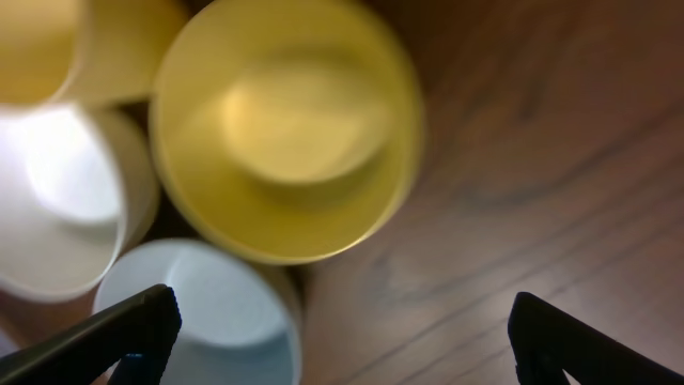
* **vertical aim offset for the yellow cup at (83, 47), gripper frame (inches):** up by 2.6
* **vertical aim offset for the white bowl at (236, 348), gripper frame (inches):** down by 4.8
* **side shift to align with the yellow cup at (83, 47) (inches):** left by 3.4
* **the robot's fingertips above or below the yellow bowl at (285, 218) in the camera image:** below
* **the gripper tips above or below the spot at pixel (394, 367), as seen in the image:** above
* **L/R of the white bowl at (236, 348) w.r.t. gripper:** left
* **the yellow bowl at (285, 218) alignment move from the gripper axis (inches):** left by 1.2, then down by 0.9
